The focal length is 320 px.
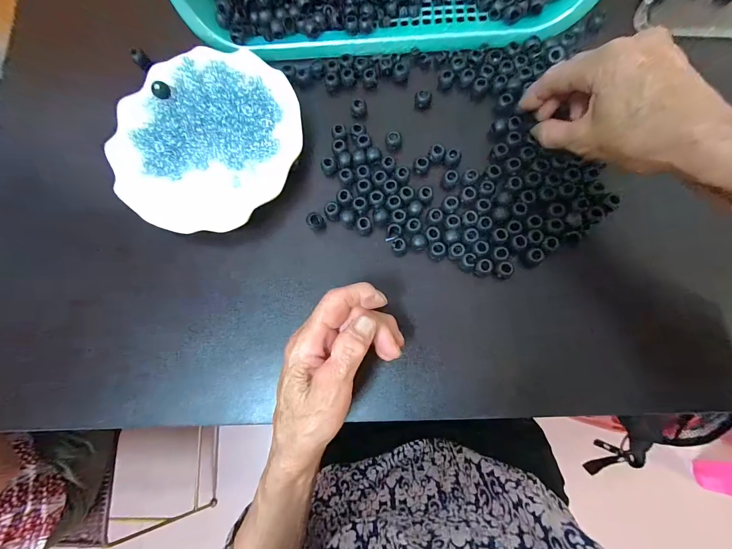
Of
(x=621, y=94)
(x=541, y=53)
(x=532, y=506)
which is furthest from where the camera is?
(x=541, y=53)

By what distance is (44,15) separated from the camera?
0.412 m

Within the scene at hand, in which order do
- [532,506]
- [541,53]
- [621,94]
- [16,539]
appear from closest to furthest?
[621,94], [532,506], [541,53], [16,539]

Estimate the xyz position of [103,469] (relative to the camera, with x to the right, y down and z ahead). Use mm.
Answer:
(-522, 387, 628)

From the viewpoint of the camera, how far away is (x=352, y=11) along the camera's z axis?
0.308 metres

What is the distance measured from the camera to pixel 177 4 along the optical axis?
0.968 ft

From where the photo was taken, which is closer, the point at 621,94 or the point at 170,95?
the point at 621,94

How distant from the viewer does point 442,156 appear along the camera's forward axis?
0.291 metres

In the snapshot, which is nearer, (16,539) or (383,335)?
(383,335)

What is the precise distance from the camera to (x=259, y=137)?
30.5 cm

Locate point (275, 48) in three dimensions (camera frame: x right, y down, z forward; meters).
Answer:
(-0.092, -0.229, 0.320)

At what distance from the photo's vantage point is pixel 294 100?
303 millimetres

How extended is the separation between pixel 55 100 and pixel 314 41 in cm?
36.9

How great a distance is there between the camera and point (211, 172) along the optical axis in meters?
0.314

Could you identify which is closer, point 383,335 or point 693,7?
point 383,335

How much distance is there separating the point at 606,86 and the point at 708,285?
0.200 m

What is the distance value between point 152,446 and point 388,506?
0.954 metres

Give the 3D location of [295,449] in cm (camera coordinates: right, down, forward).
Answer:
(-4.8, 11.9, 21.4)

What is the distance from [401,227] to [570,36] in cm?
24.3

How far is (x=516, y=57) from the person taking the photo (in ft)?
0.986

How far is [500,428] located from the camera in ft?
1.579

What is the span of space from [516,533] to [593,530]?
1.484 ft

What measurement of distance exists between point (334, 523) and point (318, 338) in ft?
0.817
